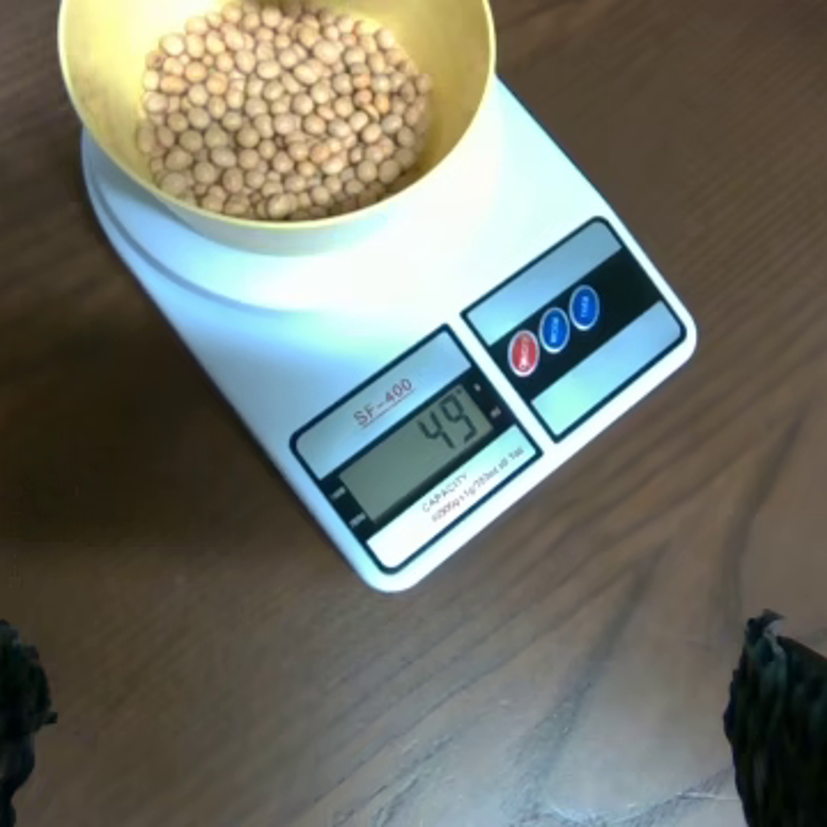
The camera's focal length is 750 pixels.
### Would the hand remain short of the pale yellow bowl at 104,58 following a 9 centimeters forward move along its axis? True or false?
true

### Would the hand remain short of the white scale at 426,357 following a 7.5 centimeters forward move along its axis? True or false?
true

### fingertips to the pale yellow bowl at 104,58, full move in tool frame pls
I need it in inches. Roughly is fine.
3 to the left, then 3 up, then 6 forward

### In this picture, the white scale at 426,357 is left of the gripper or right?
right

